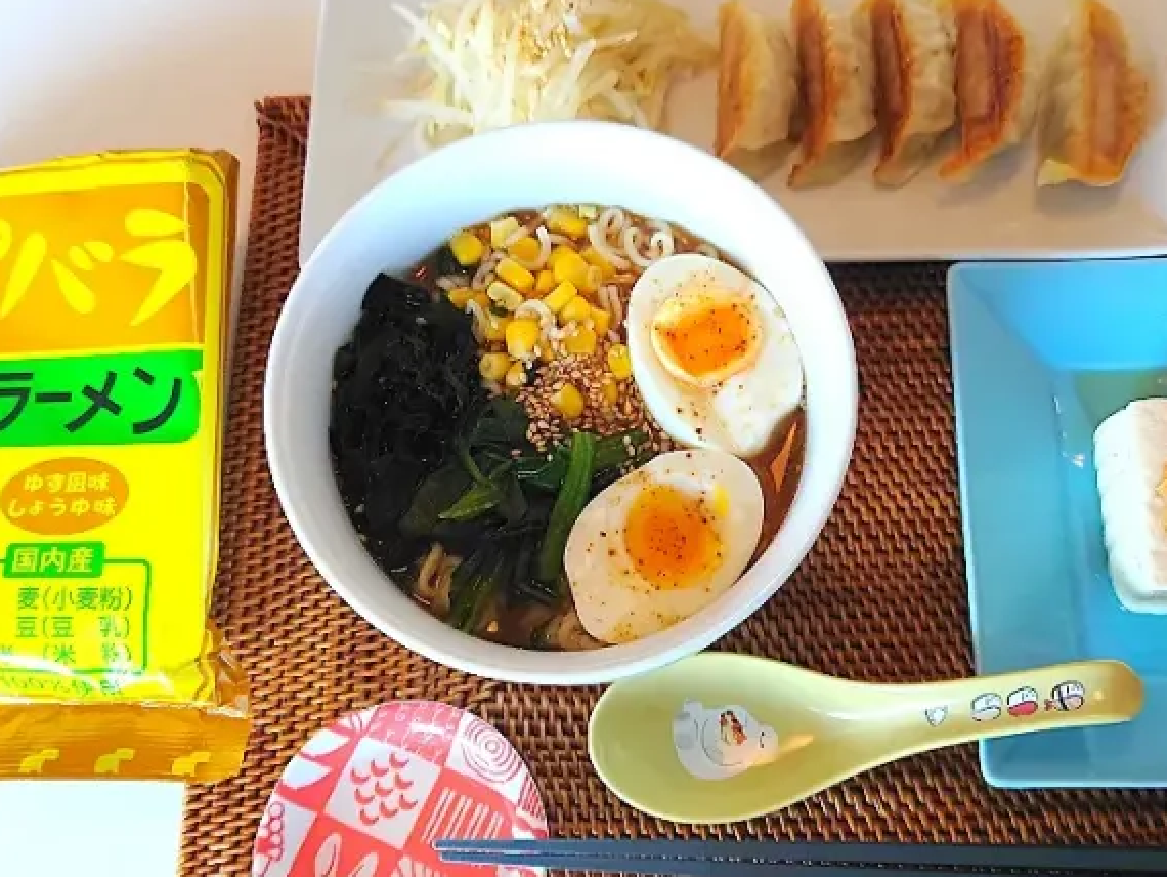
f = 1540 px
Give the depth of the white ramen bowl at (x=492, y=195) relative to the camera.

I'd estimate 15.8 inches.

Please determine how far apart the black chopstick at (x=922, y=869) and the green ceramic spoon at (x=813, y=726) are.

approx 1.8 inches

Need depth of the point at (x=1041, y=400) from the camera.

The camera is 17.3 inches from the point at (x=1041, y=400).

Is distance camera to the woven rattan placemat at (x=916, y=623) smaller than 32 inches?

yes

Guess how far the point at (x=533, y=738) is from the lens.

The depth is 16.4 inches.

how far apart the white ramen bowl at (x=492, y=195) and the woven rattan placemat at (x=916, y=623)

Straight line: 6.5 inches.

From this vantage point, how far off is the green ceramic spoon at (x=813, y=726)?

Around 16.1 inches.

how far away is the black chopstick at (x=922, y=869) from the camera in this shot

About 15.6 inches from the camera.

